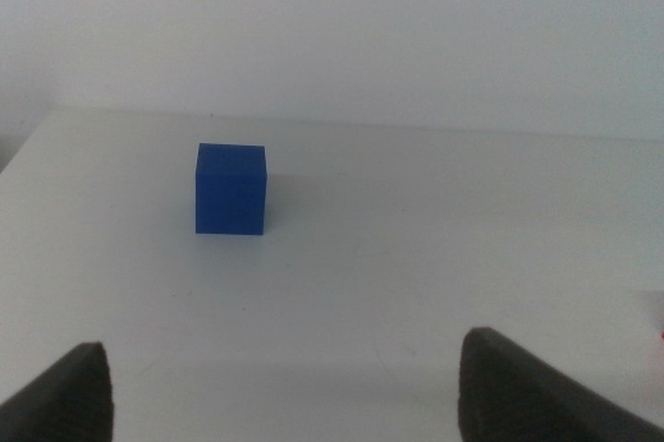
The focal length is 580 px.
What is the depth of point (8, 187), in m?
0.478
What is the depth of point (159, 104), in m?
0.623
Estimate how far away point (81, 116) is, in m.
0.614
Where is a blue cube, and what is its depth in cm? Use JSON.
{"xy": [230, 188], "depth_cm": 41.4}
